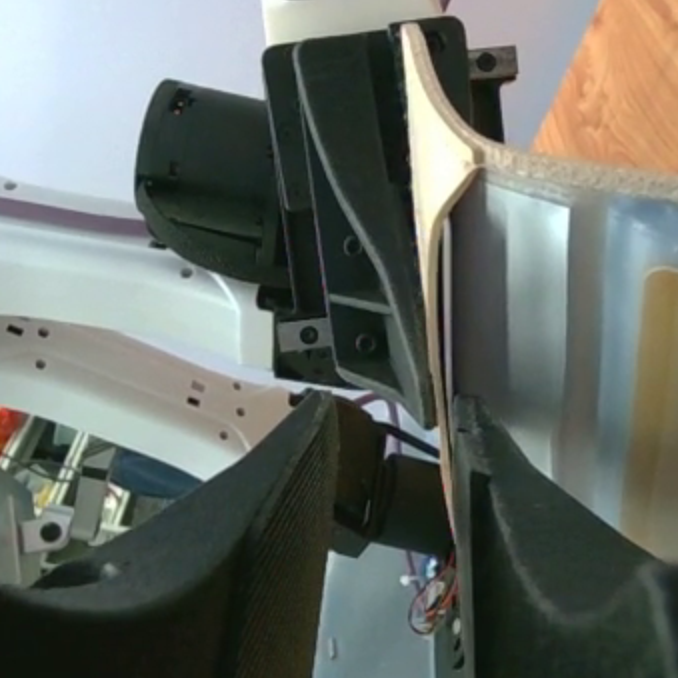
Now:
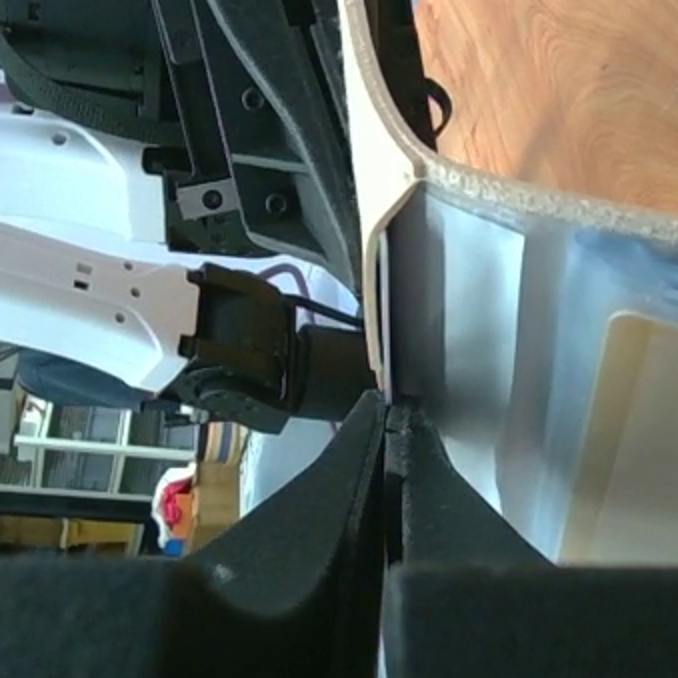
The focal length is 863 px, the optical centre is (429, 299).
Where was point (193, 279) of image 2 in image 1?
[293, 401]
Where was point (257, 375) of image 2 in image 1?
[341, 499]
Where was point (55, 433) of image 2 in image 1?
[127, 520]
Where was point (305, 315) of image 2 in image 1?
[393, 443]
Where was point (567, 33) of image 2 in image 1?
hidden
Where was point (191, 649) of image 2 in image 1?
on the gripper
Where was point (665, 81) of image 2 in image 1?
out of view
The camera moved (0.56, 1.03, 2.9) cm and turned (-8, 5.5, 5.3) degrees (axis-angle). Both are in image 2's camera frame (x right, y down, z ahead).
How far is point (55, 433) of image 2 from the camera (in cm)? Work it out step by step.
In image 1: (127, 520)
Lens distortion: small
Without the rotation = (127, 520) rotated by (8, -5.5, -5.3) degrees = (57, 432)
Shift in x = 57 - 55 = 2 px, too small to triangulate
Estimated depth: about 402.0 cm
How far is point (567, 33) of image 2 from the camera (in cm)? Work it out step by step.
In image 1: hidden, so can't triangulate
Estimated depth: about 42.4 cm
